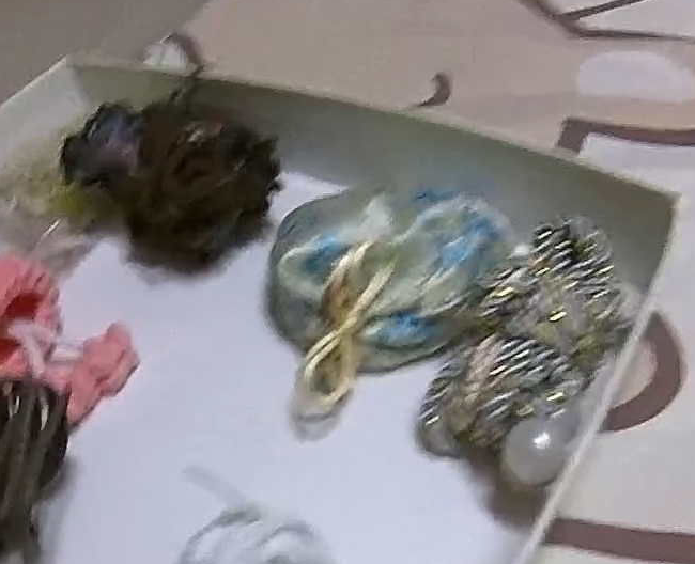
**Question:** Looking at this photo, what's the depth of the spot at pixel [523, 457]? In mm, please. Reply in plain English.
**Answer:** The spot at pixel [523, 457] is at a depth of 223 millimetres.

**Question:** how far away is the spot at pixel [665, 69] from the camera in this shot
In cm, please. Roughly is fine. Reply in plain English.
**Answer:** The distance between the lens and the spot at pixel [665, 69] is 40 centimetres.

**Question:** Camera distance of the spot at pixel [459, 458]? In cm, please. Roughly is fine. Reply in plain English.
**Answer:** In this image, the depth of the spot at pixel [459, 458] is roughly 26 centimetres.

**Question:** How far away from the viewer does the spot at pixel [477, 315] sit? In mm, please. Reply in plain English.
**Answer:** The distance between the lens and the spot at pixel [477, 315] is 260 millimetres.

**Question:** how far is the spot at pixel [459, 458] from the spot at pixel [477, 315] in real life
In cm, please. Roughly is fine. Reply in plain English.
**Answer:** The distance separating the spot at pixel [477, 315] and the spot at pixel [459, 458] is roughly 5 centimetres.

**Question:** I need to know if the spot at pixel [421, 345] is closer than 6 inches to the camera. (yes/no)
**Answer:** no

